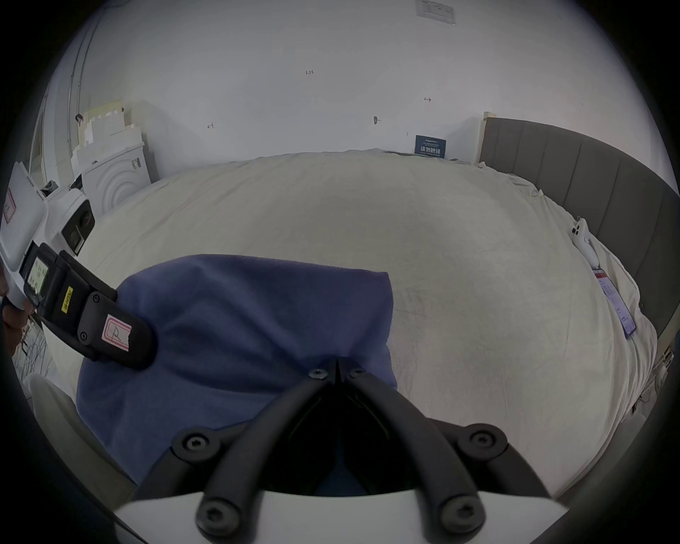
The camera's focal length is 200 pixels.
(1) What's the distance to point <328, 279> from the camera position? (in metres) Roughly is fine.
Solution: 0.13 m
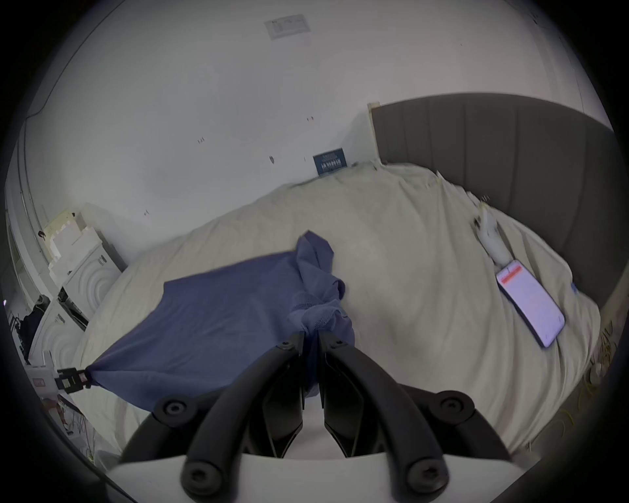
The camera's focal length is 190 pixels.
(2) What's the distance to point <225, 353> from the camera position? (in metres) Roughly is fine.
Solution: 0.27 m
